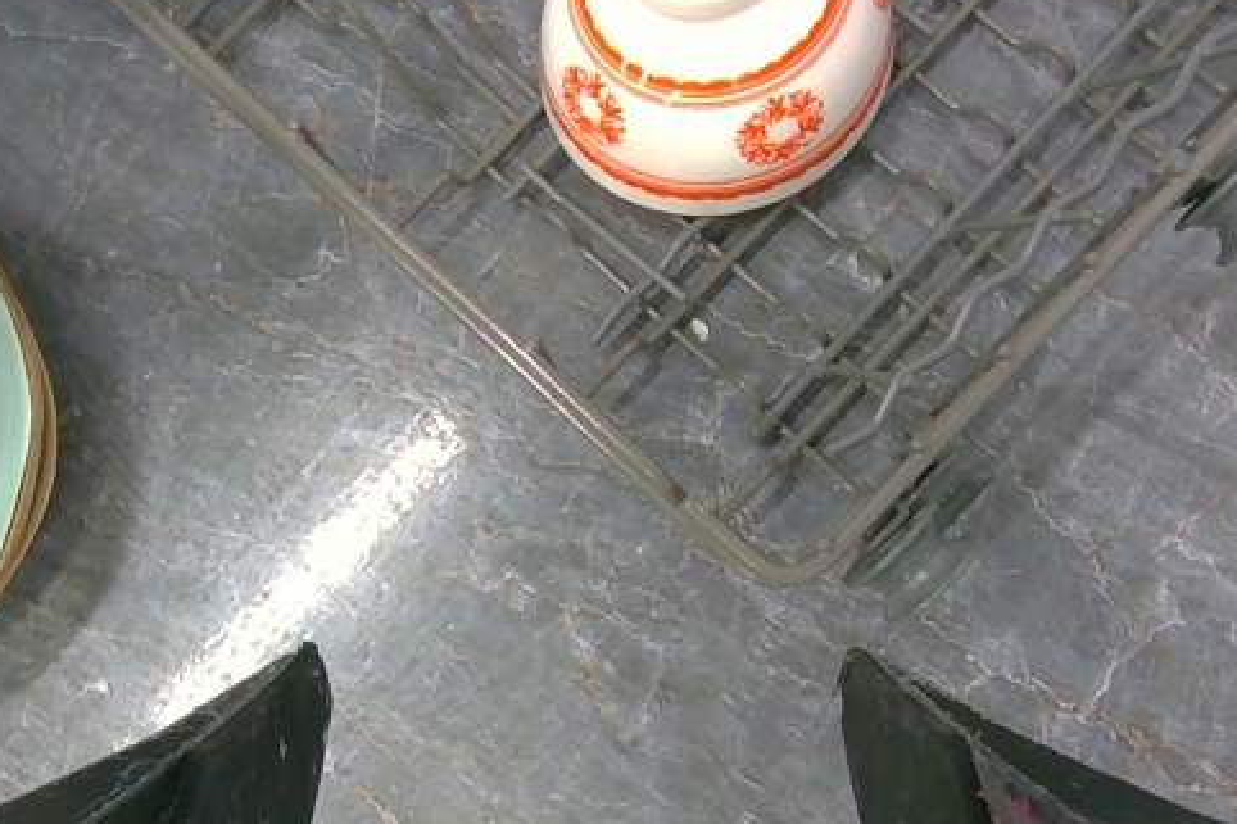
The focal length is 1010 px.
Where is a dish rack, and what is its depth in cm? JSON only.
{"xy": [786, 365], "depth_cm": 32.8}
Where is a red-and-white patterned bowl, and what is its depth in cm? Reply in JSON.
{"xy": [717, 52], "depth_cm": 27.7}
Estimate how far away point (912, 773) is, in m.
0.118
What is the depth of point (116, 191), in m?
0.354
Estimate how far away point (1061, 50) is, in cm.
32.2
